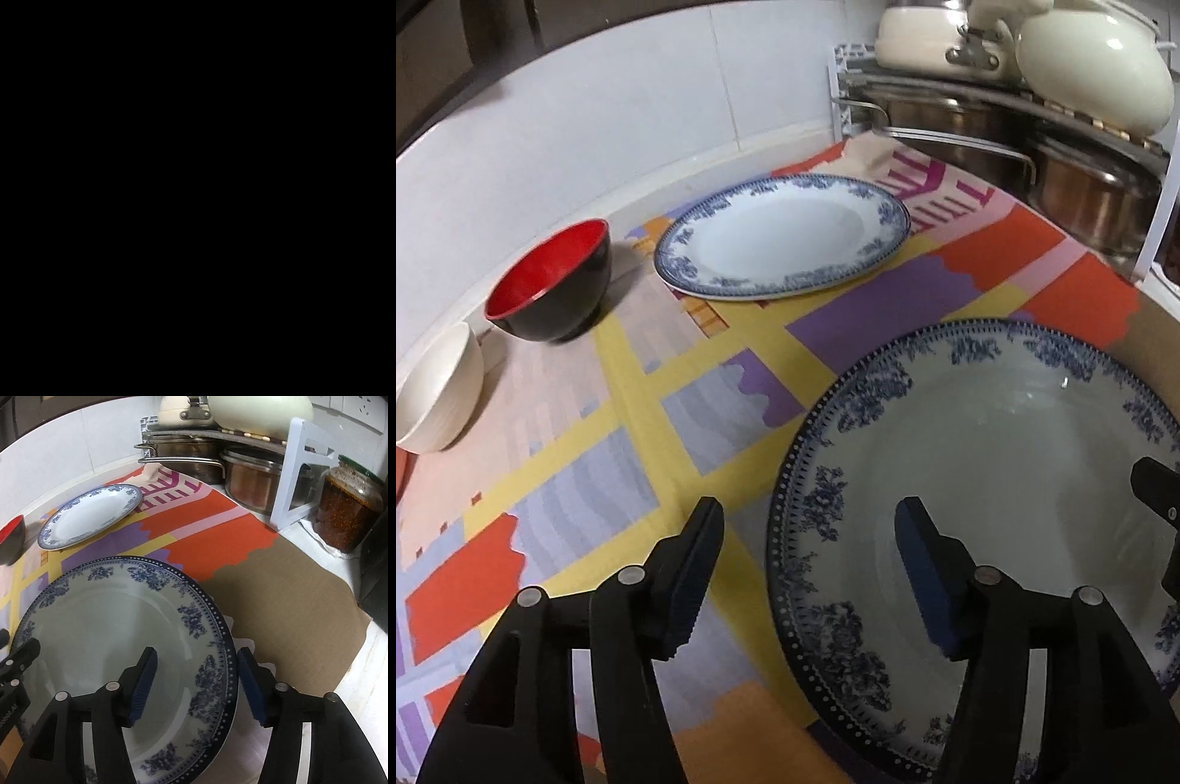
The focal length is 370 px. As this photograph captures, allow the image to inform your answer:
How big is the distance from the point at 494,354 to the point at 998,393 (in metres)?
0.412

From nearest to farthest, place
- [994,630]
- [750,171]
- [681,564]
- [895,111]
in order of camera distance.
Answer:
[994,630] < [681,564] < [895,111] < [750,171]

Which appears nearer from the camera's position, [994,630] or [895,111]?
[994,630]

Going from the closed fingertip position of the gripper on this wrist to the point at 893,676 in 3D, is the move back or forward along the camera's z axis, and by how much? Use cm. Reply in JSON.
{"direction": "back", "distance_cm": 3.7}

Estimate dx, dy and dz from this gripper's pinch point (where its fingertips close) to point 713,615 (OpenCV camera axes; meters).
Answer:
(-0.039, 0.051, 0.003)

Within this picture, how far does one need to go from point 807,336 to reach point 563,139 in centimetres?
32.3

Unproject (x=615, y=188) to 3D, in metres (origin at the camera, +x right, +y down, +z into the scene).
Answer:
(-0.187, -0.219, 0.322)

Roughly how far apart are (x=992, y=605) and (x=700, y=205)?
39.5 centimetres

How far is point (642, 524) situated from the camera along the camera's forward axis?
162mm

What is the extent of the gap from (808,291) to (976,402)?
0.410ft

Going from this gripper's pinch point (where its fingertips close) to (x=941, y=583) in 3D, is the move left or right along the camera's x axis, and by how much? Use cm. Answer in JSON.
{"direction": "right", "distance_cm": 2.6}

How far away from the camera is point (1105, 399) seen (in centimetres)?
13.9

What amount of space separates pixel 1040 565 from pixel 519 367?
0.381m

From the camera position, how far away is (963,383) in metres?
0.161

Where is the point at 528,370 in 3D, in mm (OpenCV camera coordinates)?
(-217, -21, 255)

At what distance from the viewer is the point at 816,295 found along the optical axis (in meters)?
0.243

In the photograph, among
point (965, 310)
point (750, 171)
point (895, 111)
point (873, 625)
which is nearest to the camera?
point (873, 625)

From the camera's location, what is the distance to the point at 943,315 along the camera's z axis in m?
0.215

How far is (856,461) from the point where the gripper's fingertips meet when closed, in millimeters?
28

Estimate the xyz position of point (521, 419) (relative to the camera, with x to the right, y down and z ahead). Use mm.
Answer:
(-198, 18, 223)

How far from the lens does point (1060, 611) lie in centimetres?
5.5

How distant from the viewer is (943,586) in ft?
0.220

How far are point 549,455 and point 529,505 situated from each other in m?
0.035

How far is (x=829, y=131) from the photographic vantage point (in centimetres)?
39.9

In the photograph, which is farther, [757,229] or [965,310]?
[757,229]

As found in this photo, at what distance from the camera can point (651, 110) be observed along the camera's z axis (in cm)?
28.4

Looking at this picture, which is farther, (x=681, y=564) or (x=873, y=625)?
(x=873, y=625)
